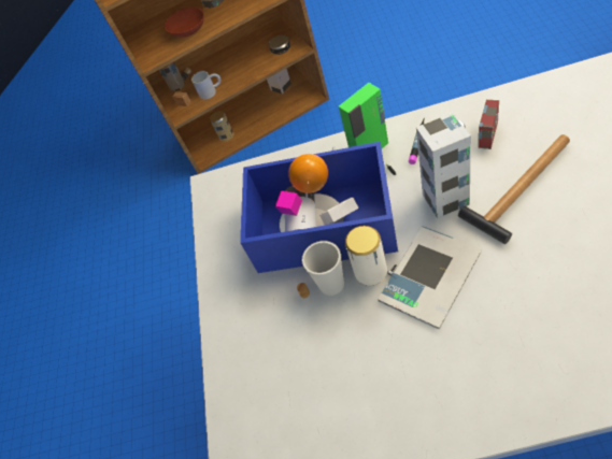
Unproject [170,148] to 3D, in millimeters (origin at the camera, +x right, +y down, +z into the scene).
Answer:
(-602, -359, 2484)

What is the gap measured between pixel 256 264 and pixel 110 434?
0.990 meters

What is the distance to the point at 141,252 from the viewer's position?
218.3 centimetres

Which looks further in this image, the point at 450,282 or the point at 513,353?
the point at 450,282

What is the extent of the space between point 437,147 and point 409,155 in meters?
0.281

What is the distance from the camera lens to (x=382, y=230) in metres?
1.083

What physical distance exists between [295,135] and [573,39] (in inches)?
47.90

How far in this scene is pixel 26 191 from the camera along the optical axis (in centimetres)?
254.1

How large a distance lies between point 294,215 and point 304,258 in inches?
4.73

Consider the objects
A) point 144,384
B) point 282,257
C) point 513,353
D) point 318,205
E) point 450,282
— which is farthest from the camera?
point 144,384

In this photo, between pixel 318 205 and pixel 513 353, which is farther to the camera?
pixel 318 205

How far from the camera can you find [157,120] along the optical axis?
8.580 ft

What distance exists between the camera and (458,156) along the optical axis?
1.038 m

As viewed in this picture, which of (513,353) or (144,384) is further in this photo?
(144,384)

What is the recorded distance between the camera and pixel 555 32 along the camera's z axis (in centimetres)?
234.9

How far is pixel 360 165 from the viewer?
3.972 feet

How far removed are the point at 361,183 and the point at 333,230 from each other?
0.735ft

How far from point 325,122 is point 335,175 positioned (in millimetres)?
1172

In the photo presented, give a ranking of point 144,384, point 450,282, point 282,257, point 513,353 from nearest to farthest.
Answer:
1. point 513,353
2. point 450,282
3. point 282,257
4. point 144,384

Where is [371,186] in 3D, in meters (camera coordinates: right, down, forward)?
(0.147, -0.097, 1.255)

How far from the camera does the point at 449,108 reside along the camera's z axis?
1.341m

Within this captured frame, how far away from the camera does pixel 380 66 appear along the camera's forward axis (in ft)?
8.135

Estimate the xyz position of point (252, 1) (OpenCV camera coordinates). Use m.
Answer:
(-0.195, -0.828, 2.024)
